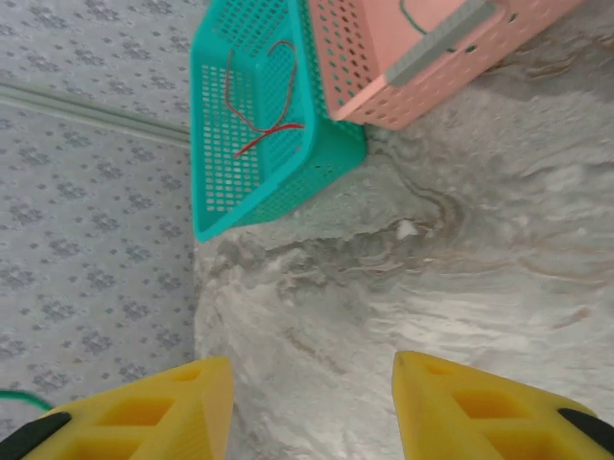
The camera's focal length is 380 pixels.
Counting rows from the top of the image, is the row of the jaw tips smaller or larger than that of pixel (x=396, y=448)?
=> The row number is smaller for the jaw tips.
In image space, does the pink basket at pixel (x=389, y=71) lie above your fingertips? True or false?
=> True.
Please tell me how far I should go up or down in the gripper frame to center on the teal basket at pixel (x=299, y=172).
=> You'd move 1.0 inches down.
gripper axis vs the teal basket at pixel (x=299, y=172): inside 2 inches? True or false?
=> true
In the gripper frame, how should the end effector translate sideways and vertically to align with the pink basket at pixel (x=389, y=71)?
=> It's 2.3 inches right and 2.4 inches up in the gripper's frame.
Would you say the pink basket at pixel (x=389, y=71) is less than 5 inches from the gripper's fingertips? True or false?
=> false
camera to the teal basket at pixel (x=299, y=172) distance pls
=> Depth: 13.1 inches.
